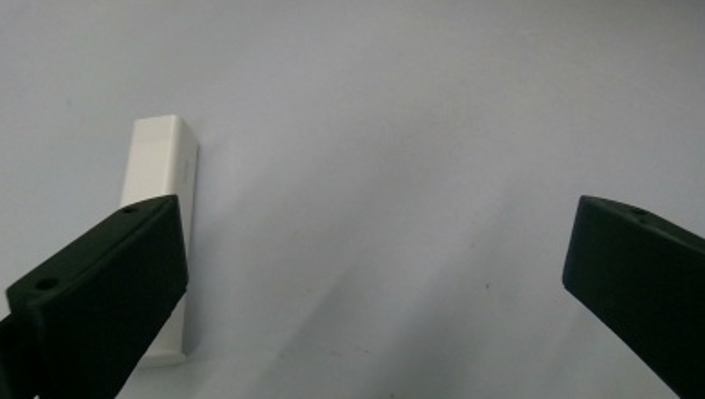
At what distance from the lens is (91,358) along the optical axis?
0.205 ft

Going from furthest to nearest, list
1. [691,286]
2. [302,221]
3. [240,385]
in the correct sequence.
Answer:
[302,221]
[240,385]
[691,286]

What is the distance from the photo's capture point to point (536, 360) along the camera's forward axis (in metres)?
0.13

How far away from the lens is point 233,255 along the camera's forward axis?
0.487 feet

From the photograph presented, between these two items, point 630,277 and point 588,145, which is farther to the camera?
point 588,145

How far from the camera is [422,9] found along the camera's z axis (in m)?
0.19

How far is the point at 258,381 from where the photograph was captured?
130 mm

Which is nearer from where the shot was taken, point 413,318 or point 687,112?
point 413,318

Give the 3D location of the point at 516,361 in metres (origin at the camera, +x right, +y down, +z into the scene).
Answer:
(0.054, 0.053, 0.128)

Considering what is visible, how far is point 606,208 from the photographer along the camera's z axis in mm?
77

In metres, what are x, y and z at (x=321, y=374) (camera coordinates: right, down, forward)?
(-0.010, 0.059, 0.130)

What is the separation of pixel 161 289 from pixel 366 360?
0.07m

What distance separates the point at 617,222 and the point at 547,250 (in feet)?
0.24

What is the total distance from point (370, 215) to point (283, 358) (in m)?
0.06

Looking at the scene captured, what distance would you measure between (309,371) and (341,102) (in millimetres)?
111

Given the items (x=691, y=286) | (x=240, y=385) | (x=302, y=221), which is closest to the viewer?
(x=691, y=286)

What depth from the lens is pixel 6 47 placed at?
0.660 ft

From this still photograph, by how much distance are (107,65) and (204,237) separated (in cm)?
11.1

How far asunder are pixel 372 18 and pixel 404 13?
0.64 inches

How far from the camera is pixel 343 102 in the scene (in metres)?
0.17

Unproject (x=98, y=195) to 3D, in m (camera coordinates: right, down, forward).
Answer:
(-0.107, -0.001, 0.163)

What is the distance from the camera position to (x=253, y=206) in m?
0.16

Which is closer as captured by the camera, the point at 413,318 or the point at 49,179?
the point at 413,318
